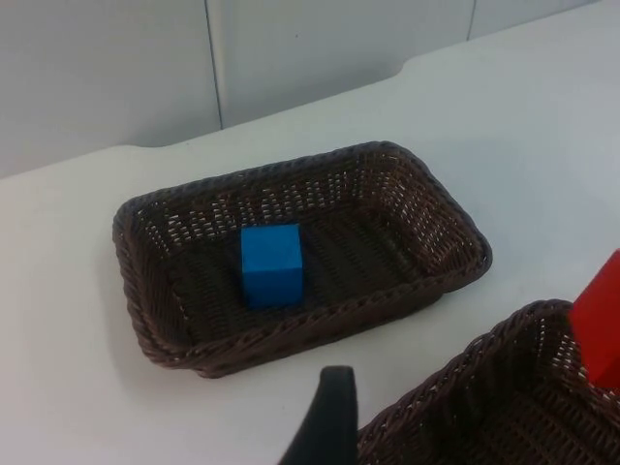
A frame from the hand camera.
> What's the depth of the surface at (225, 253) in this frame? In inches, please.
22.2 inches
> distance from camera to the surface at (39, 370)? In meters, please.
0.490 meters
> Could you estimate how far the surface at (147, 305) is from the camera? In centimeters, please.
44.8 centimeters
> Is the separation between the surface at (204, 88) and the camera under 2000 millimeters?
yes
